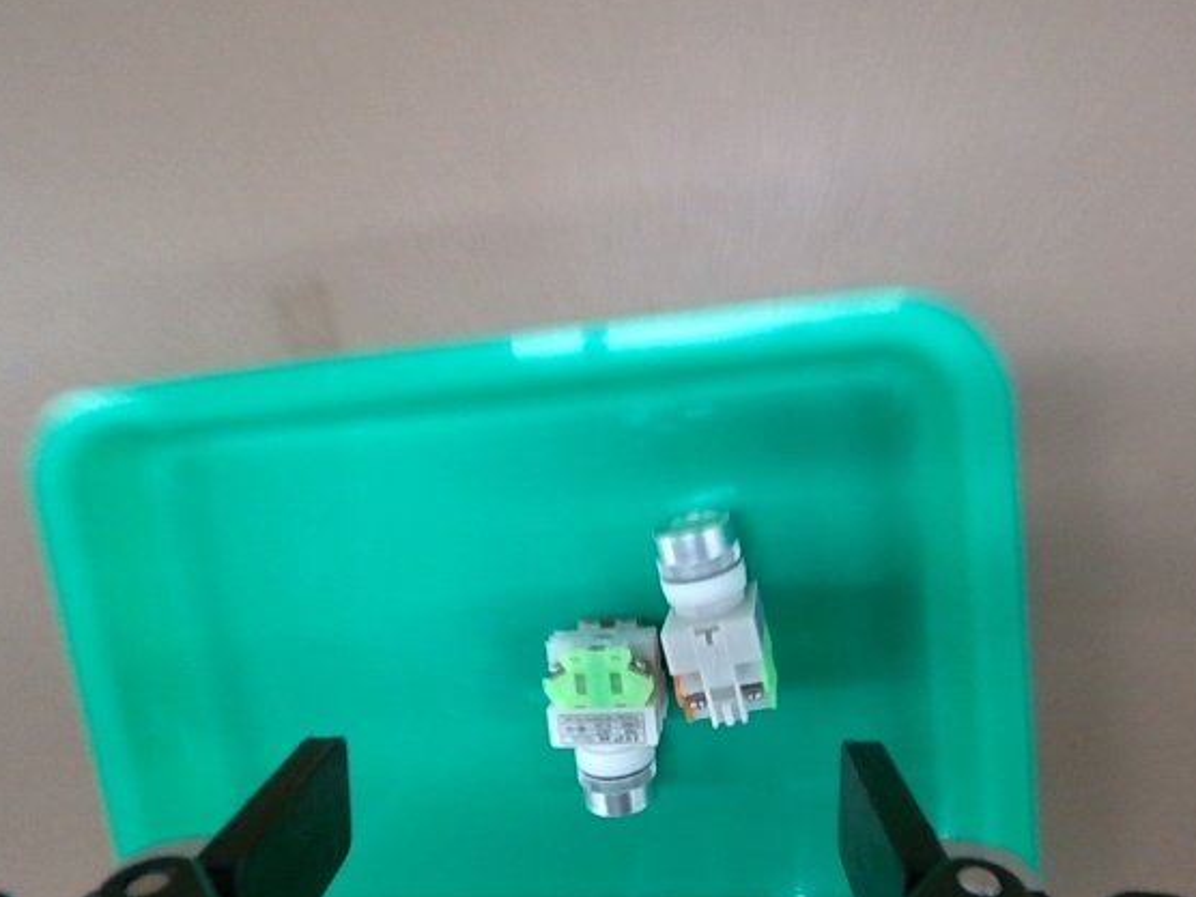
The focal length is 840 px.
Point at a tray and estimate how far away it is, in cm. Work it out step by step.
Location: (280, 566)
Opposite edges: (83, 712), (1025, 599)
Size in the image = sqrt((1025 - 83)^2 + (712 - 599)^2) = 949 px
Physical size ≈ 33.2 cm
Distance = focal length * physical size / size in the image = 840 * 33.2 / 949 = 29.4 cm
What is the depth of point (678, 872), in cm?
32.5
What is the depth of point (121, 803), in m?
0.308
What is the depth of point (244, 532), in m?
0.324
